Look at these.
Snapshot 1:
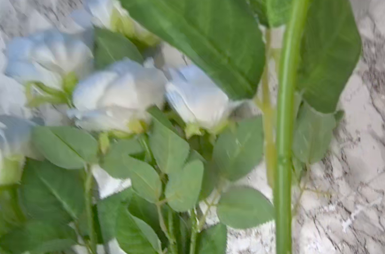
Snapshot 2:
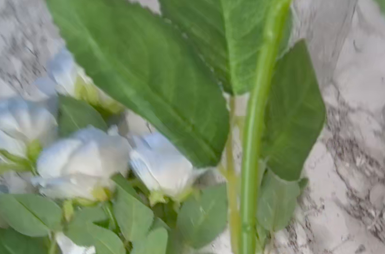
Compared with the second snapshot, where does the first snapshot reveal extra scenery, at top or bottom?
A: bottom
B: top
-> A
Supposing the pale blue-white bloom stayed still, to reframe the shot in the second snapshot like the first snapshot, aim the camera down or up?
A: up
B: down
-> B
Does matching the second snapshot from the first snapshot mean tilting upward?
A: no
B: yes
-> B
